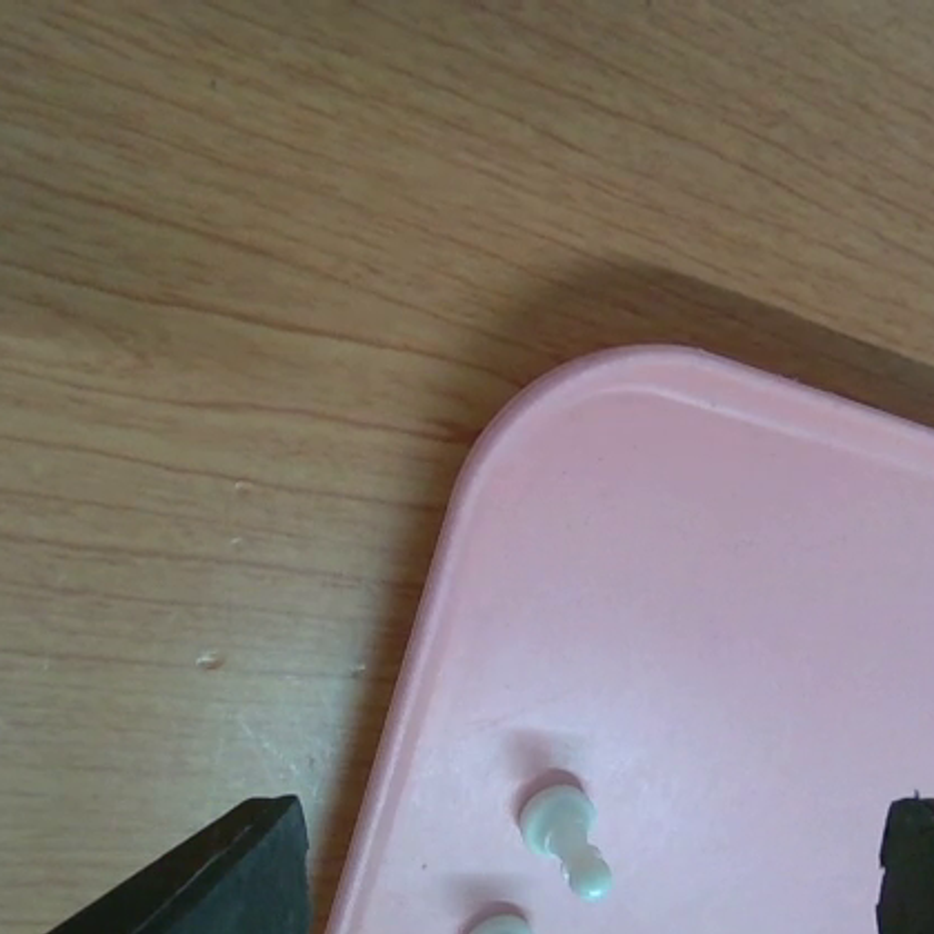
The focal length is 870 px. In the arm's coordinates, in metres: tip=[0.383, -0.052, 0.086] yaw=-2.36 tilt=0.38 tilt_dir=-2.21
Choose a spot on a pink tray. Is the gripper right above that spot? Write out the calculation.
Pink tray: at (763, 605)
Where the gripper would land: (456, 604)
Gap right in the picture ~ 0.065 m
Gap up in the picture ~ -0.014 m
Picture right, in the arm's axes = (cos(yaw), sin(yaw)) = (cos(-2.36), sin(-2.36)) = (-0.710, -0.704)
Picture up, in the arm's axes = (-sin(yaw), cos(yaw)) = (0.704, -0.710)
Move = gap right * picture right + gap up * picture up = 0.065 * (-0.710, -0.704) + (-0.014) * (0.704, -0.710) = (-0.056, -0.036) m
New position = tip + move = (0.383, -0.052) + (-0.056, -0.036) = (0.327, -0.088) m
Length of the move = sqrt((-0.056)**2 + (-0.036)**2) = 0.067 m
Lined up (within 0.02 m)? 0.067 >= 0.02, so no
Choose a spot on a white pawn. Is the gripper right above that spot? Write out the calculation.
White pawn: at (557, 821)
Where the gripper would land: (456, 604)
Gap right in the picture ~ 0.016 m
Gap up in the picture ~ -0.050 m
Picture right, in the arm's axes = (cos(yaw), sin(yaw)) = (cos(-2.36), sin(-2.36)) = (-0.710, -0.704)
Picture up, in the arm's axes = (-sin(yaw), cos(yaw)) = (0.704, -0.710)
Move = gap right * picture right + gap up * picture up = 0.016 * (-0.710, -0.704) + (-0.050) * (0.704, -0.710) = (-0.047, 0.024) m
New position = tip + move = (0.383, -0.052) + (-0.047, 0.024) = (0.336, -0.028) m
Length of the move = sqrt((-0.047)**2 + 0.024**2) = 0.053 m
Lined up (within 0.02 m)? 0.053 >= 0.02, so no
